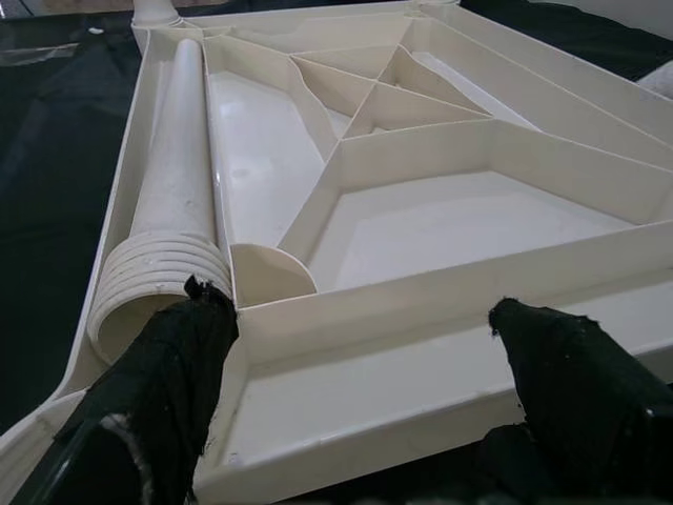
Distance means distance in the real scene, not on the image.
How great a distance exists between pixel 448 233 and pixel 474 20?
1.027ft

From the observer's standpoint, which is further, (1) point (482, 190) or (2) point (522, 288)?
(1) point (482, 190)

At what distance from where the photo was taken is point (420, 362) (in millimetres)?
149

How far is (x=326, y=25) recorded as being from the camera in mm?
453

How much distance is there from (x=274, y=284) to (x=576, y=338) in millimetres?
108

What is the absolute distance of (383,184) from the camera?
9.96 inches

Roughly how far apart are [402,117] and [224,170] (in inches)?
4.93

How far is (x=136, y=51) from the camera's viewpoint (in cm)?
46.1

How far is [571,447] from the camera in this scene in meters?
0.071

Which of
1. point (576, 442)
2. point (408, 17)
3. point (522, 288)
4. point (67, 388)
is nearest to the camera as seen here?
point (576, 442)

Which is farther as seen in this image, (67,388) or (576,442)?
(67,388)

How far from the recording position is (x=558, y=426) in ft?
0.246

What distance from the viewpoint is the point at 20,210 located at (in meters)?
0.243

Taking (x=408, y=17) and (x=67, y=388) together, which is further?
(x=408, y=17)

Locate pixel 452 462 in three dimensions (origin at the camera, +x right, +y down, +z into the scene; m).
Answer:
(0.036, 0.066, 0.137)

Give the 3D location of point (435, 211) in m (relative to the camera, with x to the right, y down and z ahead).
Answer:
(0.052, -0.023, 0.235)

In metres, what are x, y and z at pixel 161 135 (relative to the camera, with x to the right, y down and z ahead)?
(-0.106, -0.071, 0.255)

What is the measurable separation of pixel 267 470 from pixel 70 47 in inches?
21.49

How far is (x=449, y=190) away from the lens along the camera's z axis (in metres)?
0.250

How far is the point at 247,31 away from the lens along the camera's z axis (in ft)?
1.446

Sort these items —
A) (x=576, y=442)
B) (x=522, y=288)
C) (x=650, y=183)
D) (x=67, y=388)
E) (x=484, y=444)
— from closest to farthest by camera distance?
(x=576, y=442) → (x=484, y=444) → (x=67, y=388) → (x=522, y=288) → (x=650, y=183)

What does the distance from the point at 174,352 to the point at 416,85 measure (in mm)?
327

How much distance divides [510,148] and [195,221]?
186 mm
